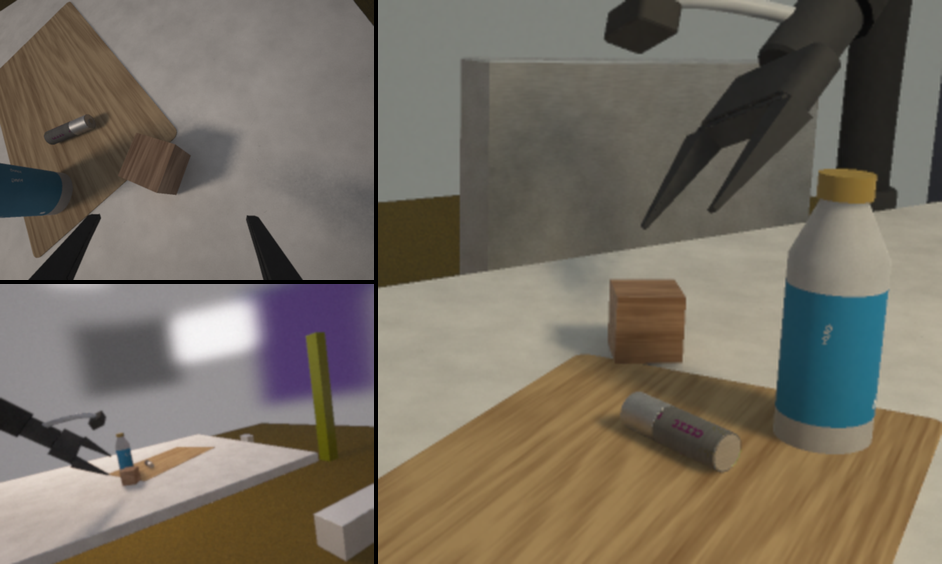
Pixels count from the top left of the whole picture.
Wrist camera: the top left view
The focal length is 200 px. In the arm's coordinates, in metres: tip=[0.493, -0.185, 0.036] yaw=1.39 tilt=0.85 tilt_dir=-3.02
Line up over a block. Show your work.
Block: pixel (154, 164)
Where the gripper would land if lowered straight down: (205, 211)
Error right in the picture ≈ -0.033 m
Error up in the picture ≈ 0.040 m
Picture right, in the arm's axes = (cos(yaw), sin(yaw)) = (cos(1.39), sin(1.39)) = (0.180, 0.984)
Picture up, in the arm's axes = (-sin(yaw), cos(yaw)) = (-0.984, 0.180)
Move = error right · picture right + error up · picture up = -0.033 · (0.180, 0.984) + 0.040 · (-0.984, 0.180) = (-0.045, -0.025) m
Target = tip + move = (0.493, -0.185) + (-0.045, -0.025) = (0.448, -0.210) m
Distance to move = √((-0.045)² + (-0.025)²) = 0.051 m
Already lined up (within 0.02 m)? 0.051 ≥ 0.02, so no
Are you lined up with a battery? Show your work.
Battery: pixel (70, 129)
Where the gripper would land if lowered straight down: (205, 211)
Error right in the picture ≈ -0.177 m
Error up in the picture ≈ 0.099 m
Picture right, in the arm's axes = (cos(yaw), sin(yaw)) = (cos(1.39), sin(1.39)) = (0.180, 0.984)
Picture up, in the arm's axes = (-sin(yaw), cos(yaw)) = (-0.984, 0.180)
Move = error right · picture right + error up · picture up = -0.177 · (0.180, 0.984) + 0.099 · (-0.984, 0.180) = (-0.129, -0.156) m
Target = tip + move = (0.493, -0.185) + (-0.129, -0.156) = (0.364, -0.341) m
Distance to move = √((-0.129)² + (-0.156)²) = 0.202 m
Lined up (within 0.02 m)? 0.202 ≥ 0.02, so no
